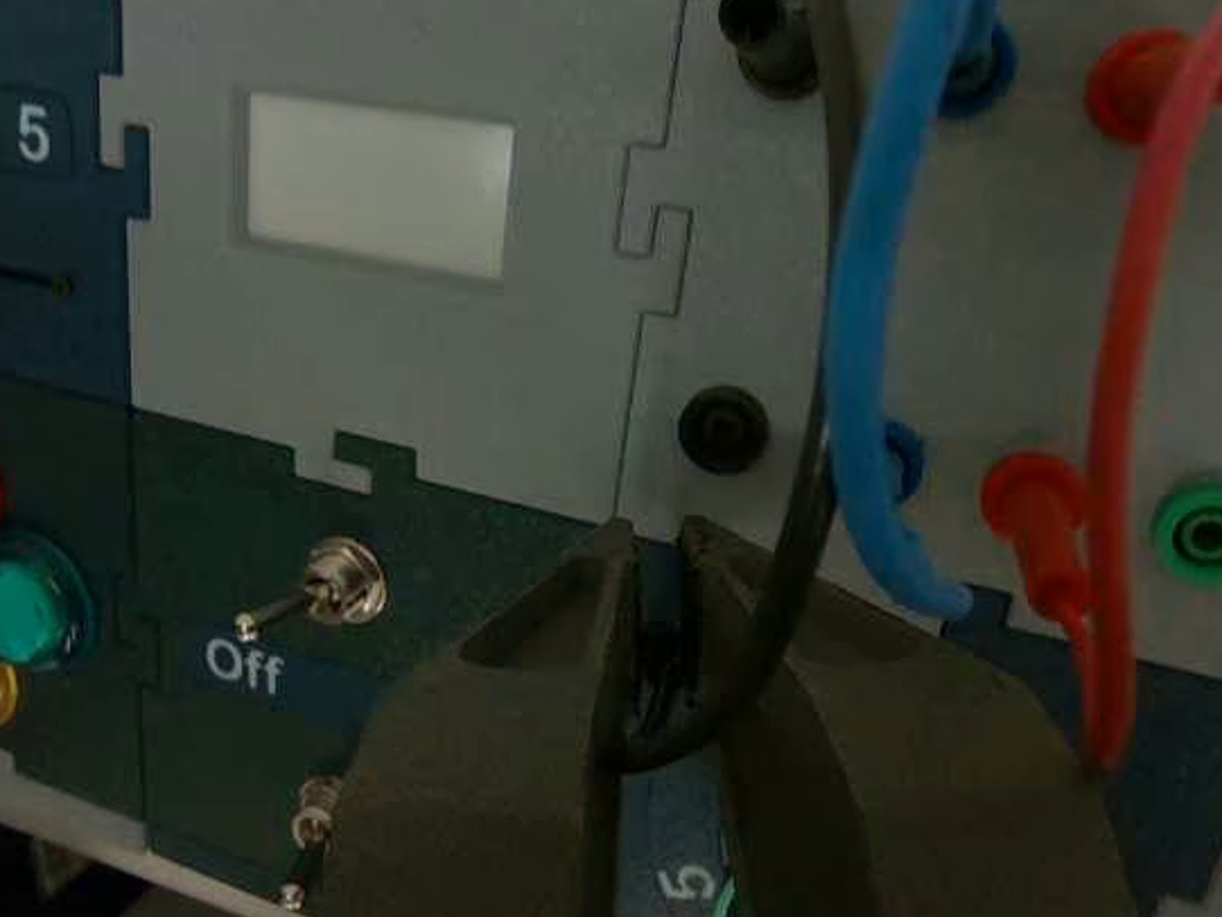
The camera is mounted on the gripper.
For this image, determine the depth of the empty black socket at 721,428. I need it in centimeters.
Approximately 14.7 cm.
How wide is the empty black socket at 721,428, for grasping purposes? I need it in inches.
Somewhere near 0.6 in.
